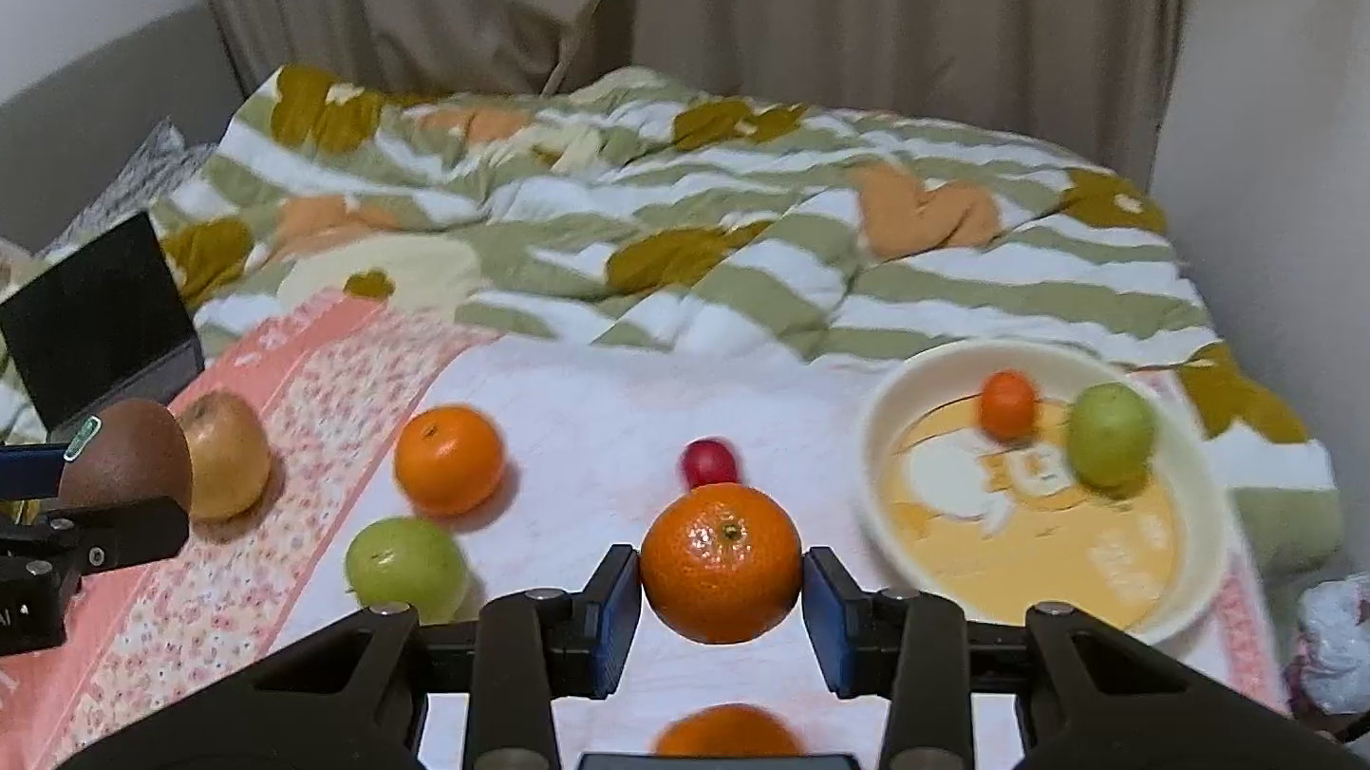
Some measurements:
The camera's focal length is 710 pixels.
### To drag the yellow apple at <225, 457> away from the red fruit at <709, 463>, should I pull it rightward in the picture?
no

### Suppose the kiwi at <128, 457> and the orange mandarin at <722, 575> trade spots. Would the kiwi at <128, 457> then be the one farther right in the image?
yes

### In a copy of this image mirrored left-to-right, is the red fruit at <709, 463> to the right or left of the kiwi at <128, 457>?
left

